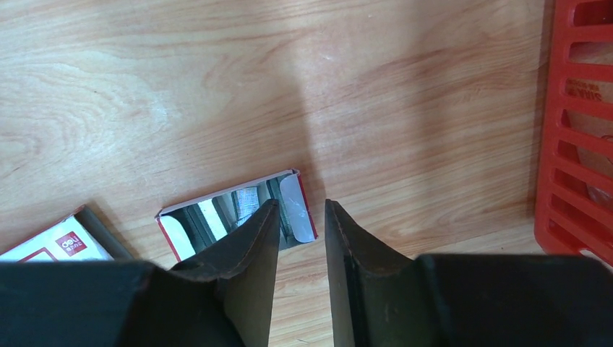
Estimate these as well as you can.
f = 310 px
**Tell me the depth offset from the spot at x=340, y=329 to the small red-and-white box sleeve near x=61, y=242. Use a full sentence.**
Depth-wise, the small red-and-white box sleeve near x=61, y=242 exceeds the spot at x=340, y=329 by 5.0 centimeters.

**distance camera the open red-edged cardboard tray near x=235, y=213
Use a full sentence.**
In this image, the depth of the open red-edged cardboard tray near x=235, y=213 is roughly 15.6 centimeters.

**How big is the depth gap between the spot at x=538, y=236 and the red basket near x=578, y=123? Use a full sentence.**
Along the optical axis, the spot at x=538, y=236 is offset behind the red basket near x=578, y=123 by 3.2 centimeters.

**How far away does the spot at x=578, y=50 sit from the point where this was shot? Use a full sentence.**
The range from the camera to the spot at x=578, y=50 is 13.1 centimeters.

